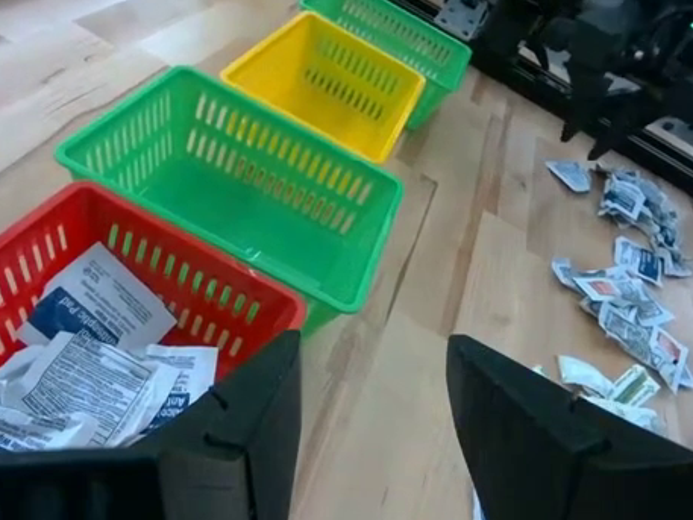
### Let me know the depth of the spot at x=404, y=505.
23.2 cm

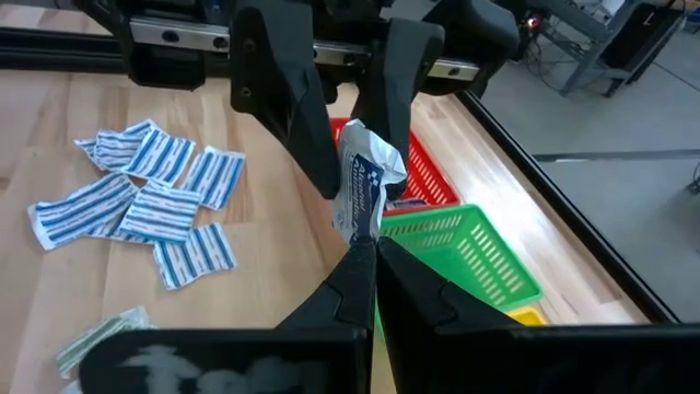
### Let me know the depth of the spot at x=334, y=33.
16.6 cm

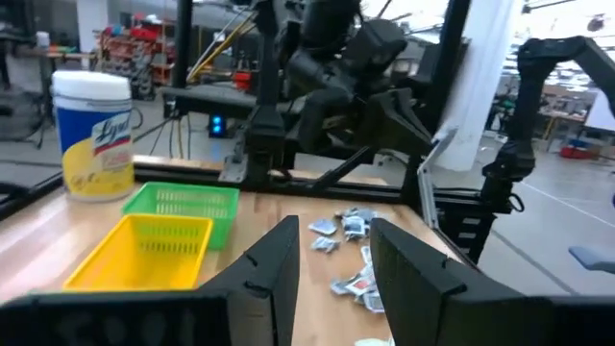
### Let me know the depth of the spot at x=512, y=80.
452.8 cm

